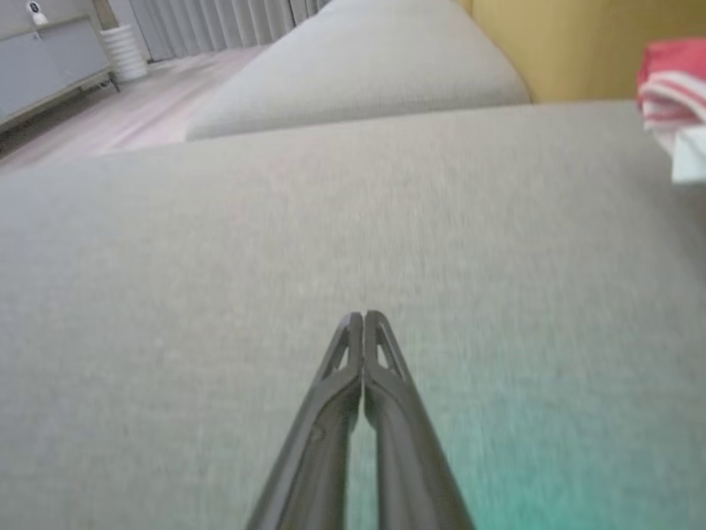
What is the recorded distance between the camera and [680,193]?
18.7 cm

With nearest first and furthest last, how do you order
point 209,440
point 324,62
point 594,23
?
point 209,440, point 594,23, point 324,62

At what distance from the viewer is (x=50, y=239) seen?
25.2 centimetres

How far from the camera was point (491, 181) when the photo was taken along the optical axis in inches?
8.60

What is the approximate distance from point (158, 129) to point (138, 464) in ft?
6.553

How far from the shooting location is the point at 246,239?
210 millimetres

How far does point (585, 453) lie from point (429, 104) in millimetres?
505

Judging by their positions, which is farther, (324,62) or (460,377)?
(324,62)

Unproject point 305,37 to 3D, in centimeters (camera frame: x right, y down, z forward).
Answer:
(-11.1, -53.2, 89.0)

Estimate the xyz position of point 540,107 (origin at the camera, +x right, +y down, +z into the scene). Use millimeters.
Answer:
(161, -135, 317)

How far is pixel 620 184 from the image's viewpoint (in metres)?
0.200

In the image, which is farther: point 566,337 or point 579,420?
point 566,337

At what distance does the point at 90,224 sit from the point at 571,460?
0.306m

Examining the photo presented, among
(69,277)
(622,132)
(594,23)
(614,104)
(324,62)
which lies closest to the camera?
(69,277)

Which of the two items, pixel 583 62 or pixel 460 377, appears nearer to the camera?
pixel 460 377

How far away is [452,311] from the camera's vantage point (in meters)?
0.150

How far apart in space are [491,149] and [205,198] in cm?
20.1

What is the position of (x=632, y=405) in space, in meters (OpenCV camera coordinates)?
(0.092, 0.046, 0.112)

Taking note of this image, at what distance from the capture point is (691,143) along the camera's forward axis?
0.141m

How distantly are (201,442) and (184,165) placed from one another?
0.261 m

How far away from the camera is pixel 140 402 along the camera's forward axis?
0.466 ft

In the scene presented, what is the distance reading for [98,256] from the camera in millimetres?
222

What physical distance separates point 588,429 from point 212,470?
12.6cm
